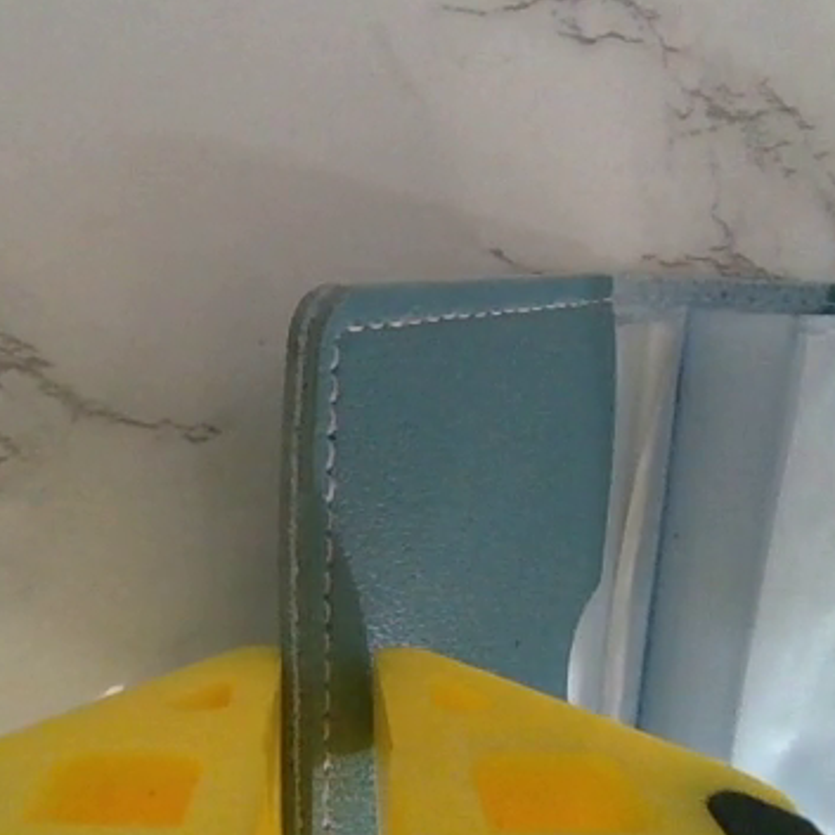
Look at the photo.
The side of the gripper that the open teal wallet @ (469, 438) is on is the right.
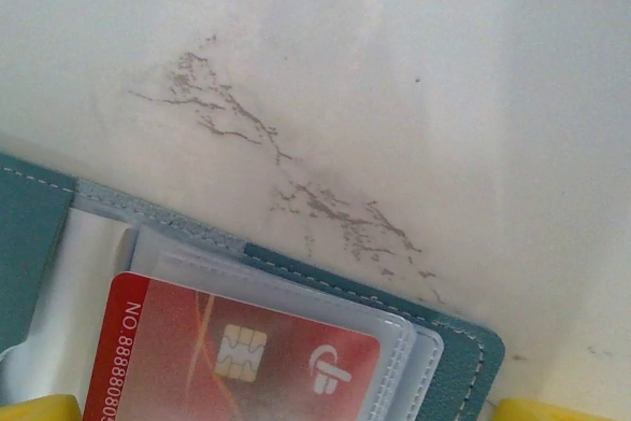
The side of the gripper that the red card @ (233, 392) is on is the left.
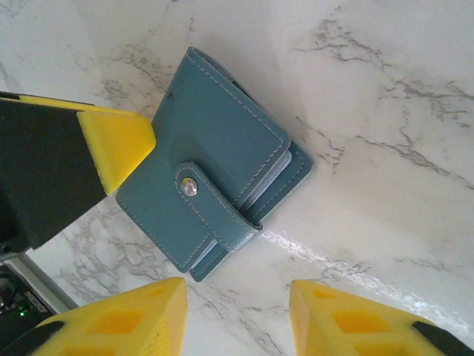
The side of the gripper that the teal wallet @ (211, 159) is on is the left.
